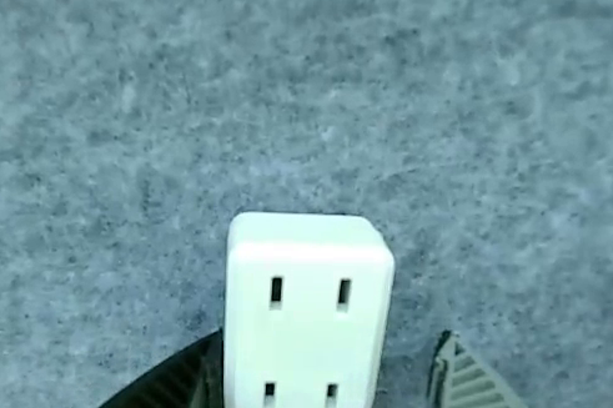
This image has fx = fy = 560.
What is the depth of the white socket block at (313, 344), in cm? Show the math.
Physical size ≈ 3.0 cm
Edges: (223, 340), (380, 347)
Size in pixels = √((380 − 223)² + (347 − 340)²) = 157 px
Depth = focal length × physical size ÷ size in pixels = 560 × 3.0 ÷ 157 = 10.7 cm
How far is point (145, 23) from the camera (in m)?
0.106
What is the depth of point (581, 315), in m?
0.123
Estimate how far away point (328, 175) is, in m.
0.114
